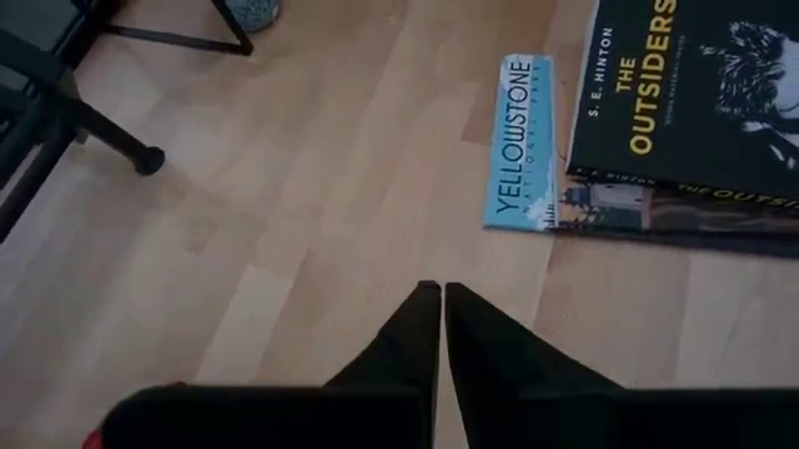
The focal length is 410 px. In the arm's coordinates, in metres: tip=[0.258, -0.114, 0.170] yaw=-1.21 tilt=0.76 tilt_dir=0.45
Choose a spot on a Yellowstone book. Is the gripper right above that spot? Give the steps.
Yellowstone book: pixel (523, 140)
Spot straight below the gripper: (443, 361)
Error right in the picture ≈ 0.070 m
Error up in the picture ≈ 0.162 m
Picture right, in the arm's axes = (cos(yaw), sin(yaw)) = (cos(-1.21), sin(-1.21)) = (0.353, -0.936)
Picture up, in the arm's axes = (-sin(yaw), cos(yaw)) = (0.936, 0.353)
Move = error right × picture right + error up × picture up = 0.070 × (0.353, -0.936) + 0.162 × (0.936, 0.353) = (0.176, -0.008) m
Target = tip + move = (0.258, -0.114) + (0.176, -0.008) = (0.434, -0.122) m
Length of the move = √(0.176² + (-0.008)²) = 0.176 m
Lined up (within 0.02 m)? 0.176 ≥ 0.02, so no
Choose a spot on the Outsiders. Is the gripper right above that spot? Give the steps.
Outsiders: pixel (693, 87)
Spot straight below the gripper: (443, 361)
Error right in the picture ≈ 0.183 m
Error up in the picture ≈ 0.176 m
Picture right, in the arm's axes = (cos(yaw), sin(yaw)) = (cos(-1.21), sin(-1.21)) = (0.353, -0.936)
Picture up, in the arm's axes = (-sin(yaw), cos(yaw)) = (0.936, 0.353)
Move = error right × picture right + error up × picture up = 0.183 × (0.353, -0.936) + 0.176 × (0.936, 0.353) = (0.229, -0.109) m
Target = tip + move = (0.258, -0.114) + (0.229, -0.109) = (0.487, -0.223) m
Length of the move = √(0.229² + (-0.109)²) = 0.254 m
Lined up (within 0.02 m)? 0.254 ≥ 0.02, so no
